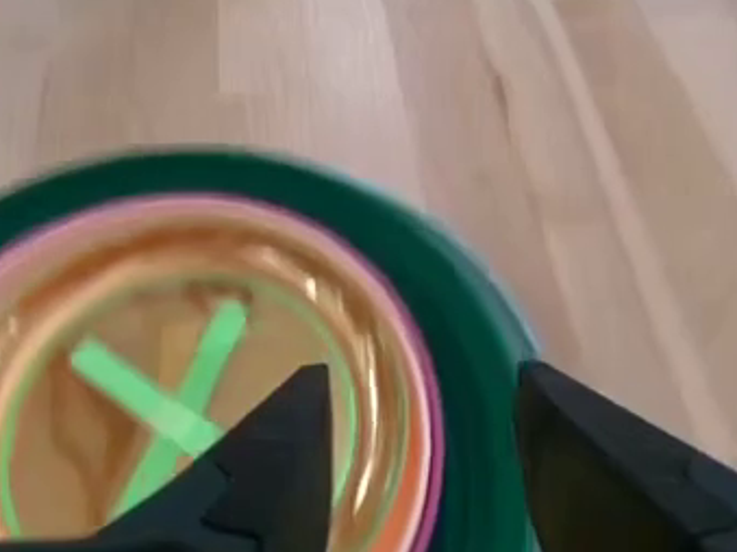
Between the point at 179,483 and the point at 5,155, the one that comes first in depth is the point at 179,483.
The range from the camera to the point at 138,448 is 241 mm.
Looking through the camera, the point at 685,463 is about 72 mm away.
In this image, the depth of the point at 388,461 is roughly 223 mm.
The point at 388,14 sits 397 mm from the camera.
